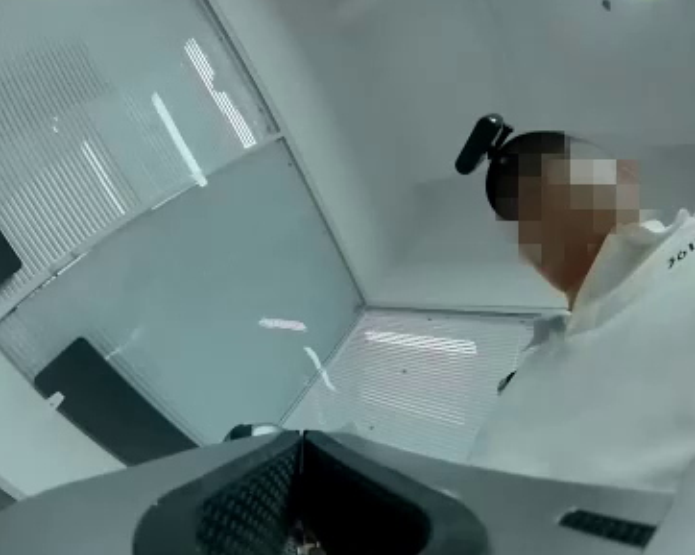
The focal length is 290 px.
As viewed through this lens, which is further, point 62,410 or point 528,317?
point 528,317

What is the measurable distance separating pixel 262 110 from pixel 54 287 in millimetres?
1325

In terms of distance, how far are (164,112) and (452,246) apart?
2091 mm

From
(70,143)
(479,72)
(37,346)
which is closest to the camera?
(37,346)

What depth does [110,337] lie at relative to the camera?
33.33 inches

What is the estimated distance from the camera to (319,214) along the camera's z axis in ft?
5.724

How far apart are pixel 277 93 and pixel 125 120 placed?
88.1cm

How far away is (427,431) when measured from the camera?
3.894 feet

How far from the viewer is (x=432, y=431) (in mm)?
1176

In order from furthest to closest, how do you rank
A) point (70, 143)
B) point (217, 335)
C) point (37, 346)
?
point (217, 335), point (70, 143), point (37, 346)

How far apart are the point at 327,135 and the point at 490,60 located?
47.16 inches

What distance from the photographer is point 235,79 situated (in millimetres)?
1301

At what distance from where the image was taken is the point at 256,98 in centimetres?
140.7

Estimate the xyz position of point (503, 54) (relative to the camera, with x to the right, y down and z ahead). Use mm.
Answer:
(1039, -1415, 1535)

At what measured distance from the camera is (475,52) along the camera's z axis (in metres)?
1.612

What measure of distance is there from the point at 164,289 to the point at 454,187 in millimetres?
2185

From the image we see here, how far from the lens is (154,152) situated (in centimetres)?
99.7

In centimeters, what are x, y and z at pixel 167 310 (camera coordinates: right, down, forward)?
(-72.5, 13.0, 103.3)

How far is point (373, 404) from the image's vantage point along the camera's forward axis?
139.7 cm

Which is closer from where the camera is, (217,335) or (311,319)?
(217,335)

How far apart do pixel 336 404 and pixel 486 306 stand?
1.029 m

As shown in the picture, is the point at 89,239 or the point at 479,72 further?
the point at 479,72

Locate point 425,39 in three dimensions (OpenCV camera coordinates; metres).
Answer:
(0.583, -1.638, 1.702)
